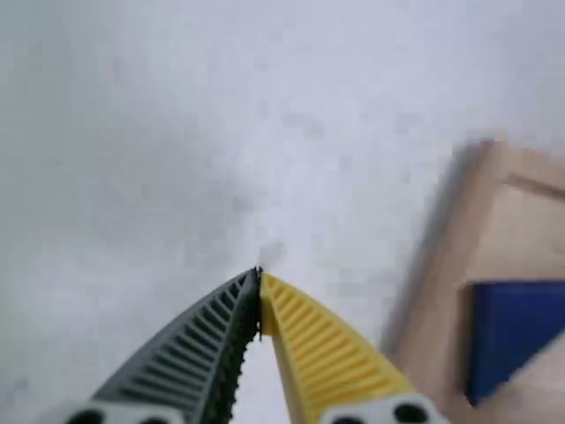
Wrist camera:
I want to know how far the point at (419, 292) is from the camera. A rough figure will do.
Around 15 centimeters.
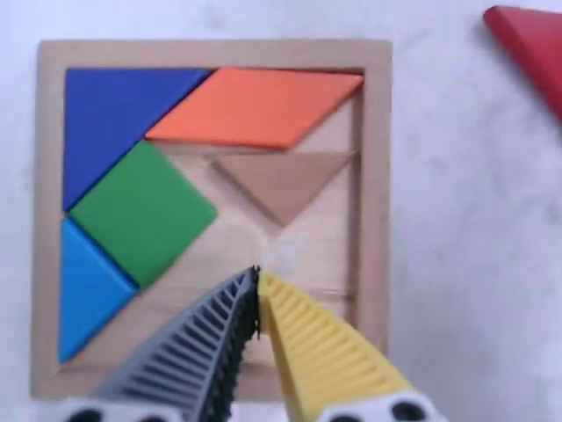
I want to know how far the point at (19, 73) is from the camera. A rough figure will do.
Around 14 centimeters.
